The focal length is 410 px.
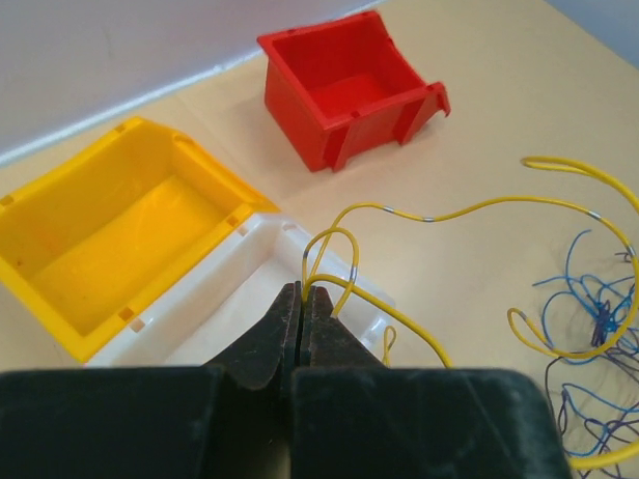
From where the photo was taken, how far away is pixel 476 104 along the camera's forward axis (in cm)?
50.4

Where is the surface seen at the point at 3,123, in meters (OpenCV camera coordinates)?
(-0.264, -0.097, 0.340)

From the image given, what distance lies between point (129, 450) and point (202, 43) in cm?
46.1

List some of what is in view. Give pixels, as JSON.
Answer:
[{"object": "yellow cable", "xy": [475, 208]}]

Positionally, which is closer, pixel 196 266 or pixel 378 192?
pixel 196 266

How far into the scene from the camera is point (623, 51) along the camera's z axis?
0.634 meters

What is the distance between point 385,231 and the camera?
1.286 ft

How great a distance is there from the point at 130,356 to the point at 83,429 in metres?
0.234

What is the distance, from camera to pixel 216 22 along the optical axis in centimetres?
41.4

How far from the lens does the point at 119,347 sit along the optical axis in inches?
9.02

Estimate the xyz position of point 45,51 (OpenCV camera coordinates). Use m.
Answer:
(-0.216, -0.148, 0.321)

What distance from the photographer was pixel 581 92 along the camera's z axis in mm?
556

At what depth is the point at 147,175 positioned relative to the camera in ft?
1.129

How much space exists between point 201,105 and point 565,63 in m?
0.515

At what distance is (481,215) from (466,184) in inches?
1.57

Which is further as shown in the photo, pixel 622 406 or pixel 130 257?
pixel 622 406

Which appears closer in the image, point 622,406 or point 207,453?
point 207,453

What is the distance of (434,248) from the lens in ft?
1.292
